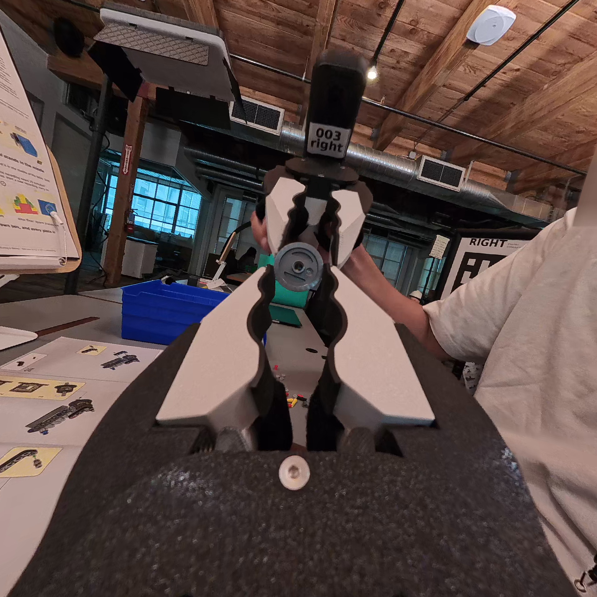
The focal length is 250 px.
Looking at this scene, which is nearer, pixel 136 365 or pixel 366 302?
pixel 366 302

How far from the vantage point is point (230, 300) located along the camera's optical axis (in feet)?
0.349

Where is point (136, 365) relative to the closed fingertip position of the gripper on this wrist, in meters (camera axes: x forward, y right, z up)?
(0.250, -0.259, -0.122)

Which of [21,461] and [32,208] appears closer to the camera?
[21,461]

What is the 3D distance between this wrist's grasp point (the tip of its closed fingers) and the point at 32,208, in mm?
486

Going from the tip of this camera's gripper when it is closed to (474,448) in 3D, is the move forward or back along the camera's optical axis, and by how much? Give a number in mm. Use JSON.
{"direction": "back", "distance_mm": 95}

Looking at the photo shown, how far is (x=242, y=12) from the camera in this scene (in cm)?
269.2

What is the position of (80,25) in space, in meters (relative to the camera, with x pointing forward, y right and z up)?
(3.383, -2.950, 3.693)

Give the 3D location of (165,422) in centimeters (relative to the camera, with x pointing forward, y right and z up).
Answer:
(6.3, -3.3, -3.1)

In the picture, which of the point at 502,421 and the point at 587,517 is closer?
the point at 587,517

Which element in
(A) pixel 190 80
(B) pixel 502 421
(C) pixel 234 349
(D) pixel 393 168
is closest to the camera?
(C) pixel 234 349

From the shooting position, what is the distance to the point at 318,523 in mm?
43

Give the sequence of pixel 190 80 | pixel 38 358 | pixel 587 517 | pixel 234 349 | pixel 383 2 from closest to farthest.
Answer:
pixel 234 349, pixel 587 517, pixel 38 358, pixel 190 80, pixel 383 2

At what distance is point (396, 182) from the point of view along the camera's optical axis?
3.826m

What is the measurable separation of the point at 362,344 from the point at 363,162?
410.7cm

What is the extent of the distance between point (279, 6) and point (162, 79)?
2.935 metres

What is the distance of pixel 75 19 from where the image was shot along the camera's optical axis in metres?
3.315

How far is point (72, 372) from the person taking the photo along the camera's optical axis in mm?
345

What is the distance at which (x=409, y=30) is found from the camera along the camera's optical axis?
2443 mm

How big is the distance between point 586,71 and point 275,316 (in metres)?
3.756

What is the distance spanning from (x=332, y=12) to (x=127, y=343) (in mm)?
3156

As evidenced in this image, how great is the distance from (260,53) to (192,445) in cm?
439.4

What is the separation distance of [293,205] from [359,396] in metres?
0.157

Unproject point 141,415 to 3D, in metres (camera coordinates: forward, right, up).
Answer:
(0.064, -0.040, -0.030)

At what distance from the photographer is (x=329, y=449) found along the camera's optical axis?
29.2cm

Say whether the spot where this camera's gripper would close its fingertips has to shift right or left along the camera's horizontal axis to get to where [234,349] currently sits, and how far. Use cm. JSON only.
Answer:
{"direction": "left", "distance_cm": 2.1}

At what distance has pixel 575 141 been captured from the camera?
3179mm
